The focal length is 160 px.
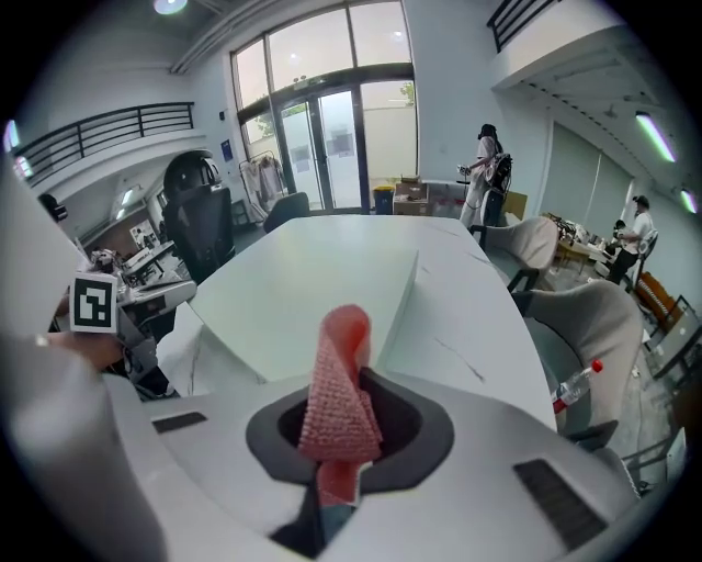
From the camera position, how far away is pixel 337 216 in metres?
0.65

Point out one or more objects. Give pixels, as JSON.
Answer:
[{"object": "cloth", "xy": [338, 418]}, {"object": "board", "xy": [319, 291]}]

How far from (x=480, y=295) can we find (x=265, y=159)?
3.75 m

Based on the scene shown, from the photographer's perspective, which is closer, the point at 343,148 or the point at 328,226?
the point at 328,226

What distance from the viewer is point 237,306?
270 mm

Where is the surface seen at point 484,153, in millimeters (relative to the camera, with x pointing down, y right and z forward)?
(-1383, 1348, 1174)

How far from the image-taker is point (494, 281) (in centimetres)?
26.0

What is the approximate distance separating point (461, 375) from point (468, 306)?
0.382 ft

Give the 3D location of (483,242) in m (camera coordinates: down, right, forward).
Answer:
(-0.287, 0.836, 0.901)

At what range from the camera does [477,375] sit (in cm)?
14.6

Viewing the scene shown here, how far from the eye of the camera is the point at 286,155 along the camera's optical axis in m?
2.71

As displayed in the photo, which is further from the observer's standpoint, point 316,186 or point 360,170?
point 316,186

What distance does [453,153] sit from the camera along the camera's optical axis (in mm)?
1966

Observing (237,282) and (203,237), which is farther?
(203,237)

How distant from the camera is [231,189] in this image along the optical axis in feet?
10.09

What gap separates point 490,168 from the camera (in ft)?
3.98

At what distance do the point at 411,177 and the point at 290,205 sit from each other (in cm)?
207.2

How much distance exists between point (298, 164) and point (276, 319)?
3.72 meters
